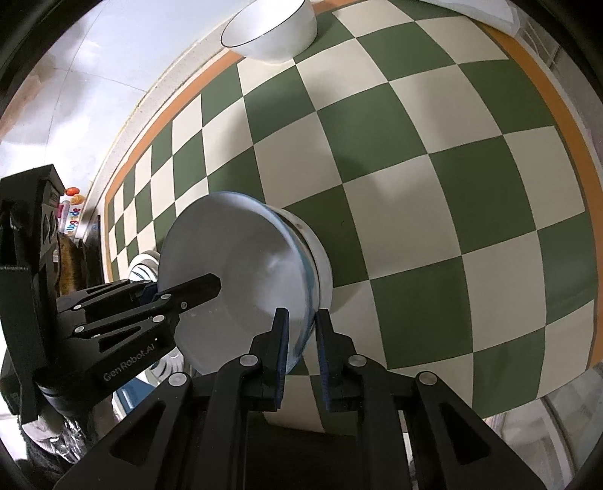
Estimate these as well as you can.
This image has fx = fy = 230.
- How far from the camera would you say the spot at [196, 154] is? Answer in m.
- 0.263 metres
- which is nearer, the spot at [300, 98] or the spot at [280, 298]
- the spot at [280, 298]
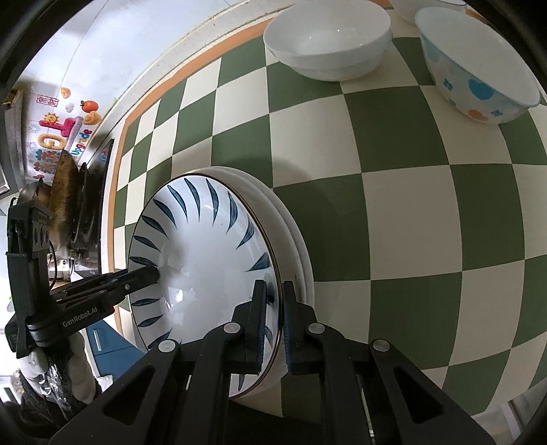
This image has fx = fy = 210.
- How far from the camera would you say the spot at [264, 197] is? Answer in m.
- 0.120 metres
- which is nearer, the spot at [275, 247] or the spot at [384, 154]
- the spot at [275, 247]
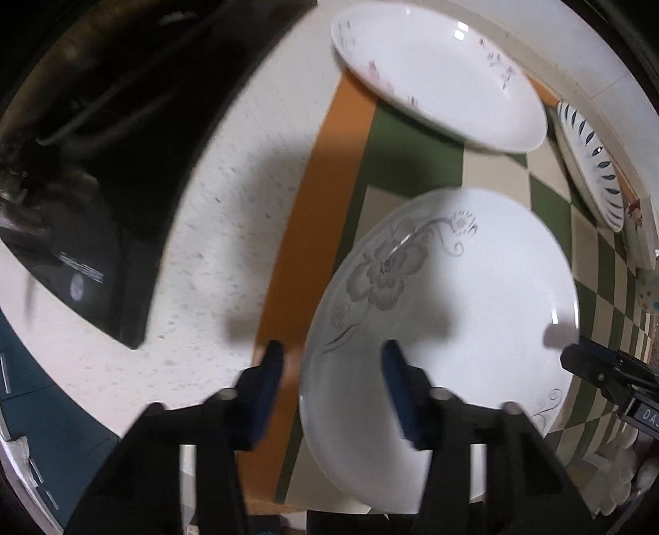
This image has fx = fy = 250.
- How far from the camera would you say the spot at [183, 347] is? Answer in m.
- 0.104 metres
